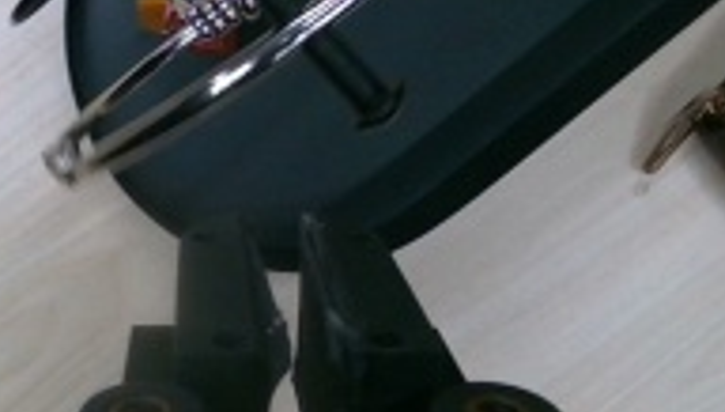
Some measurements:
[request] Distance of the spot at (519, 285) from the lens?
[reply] Measured from the camera, the spot at (519, 285) is 0.326 metres away.
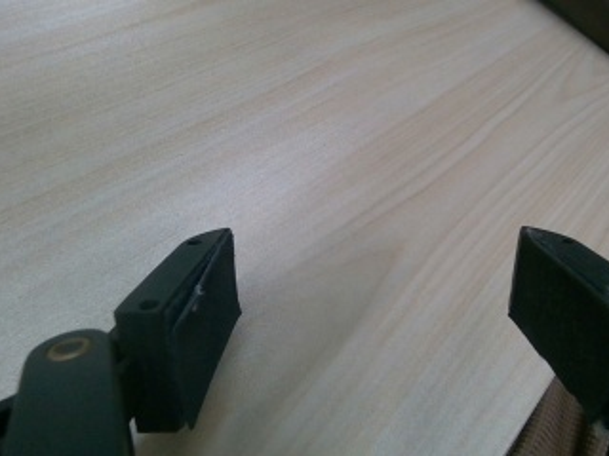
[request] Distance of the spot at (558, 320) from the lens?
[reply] Measured from the camera, the spot at (558, 320) is 0.076 metres away.
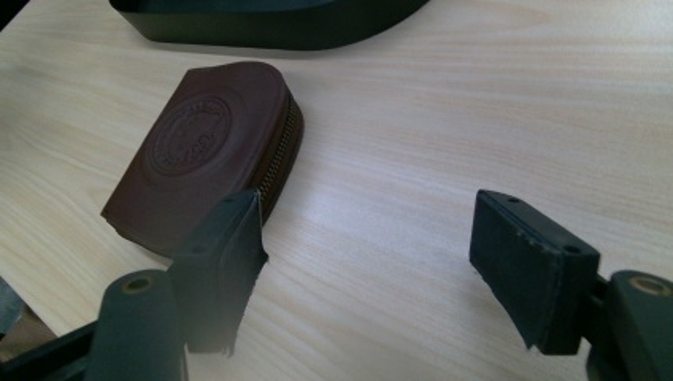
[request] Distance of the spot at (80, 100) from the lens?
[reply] Measured from the camera, the spot at (80, 100) is 0.284 metres away.
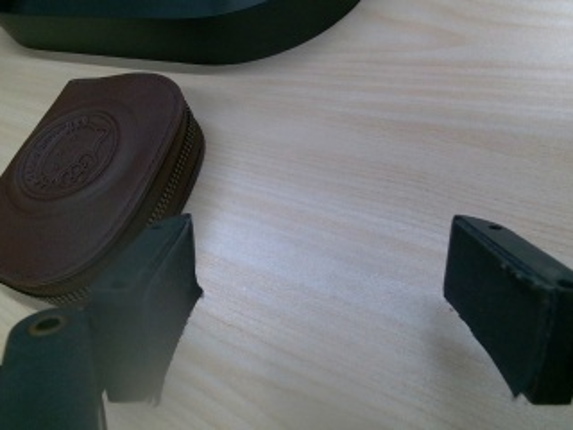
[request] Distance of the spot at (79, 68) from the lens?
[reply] Measured from the camera, the spot at (79, 68) is 0.245 metres away.
